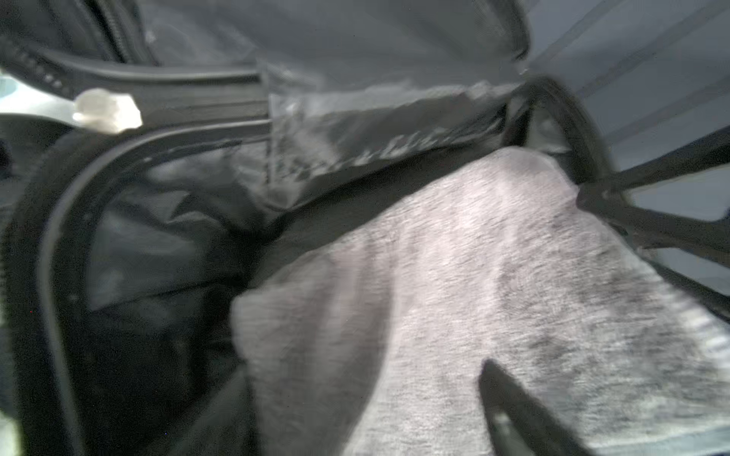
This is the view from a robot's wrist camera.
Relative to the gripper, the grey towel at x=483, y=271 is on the right.
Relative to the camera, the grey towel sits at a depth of 17.1 cm.
